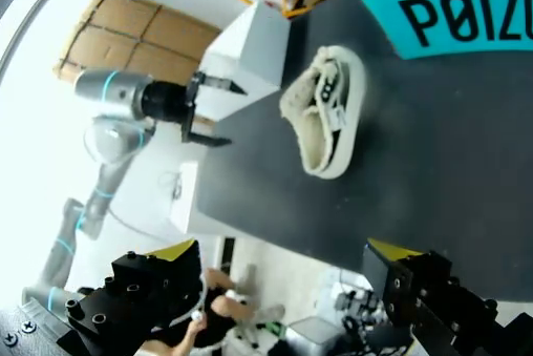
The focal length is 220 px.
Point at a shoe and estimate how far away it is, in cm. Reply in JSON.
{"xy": [320, 105], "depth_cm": 31.7}
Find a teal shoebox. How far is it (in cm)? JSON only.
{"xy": [436, 5], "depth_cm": 17.7}
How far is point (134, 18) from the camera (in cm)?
112.5
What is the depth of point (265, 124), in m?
0.583
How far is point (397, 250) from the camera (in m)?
0.085
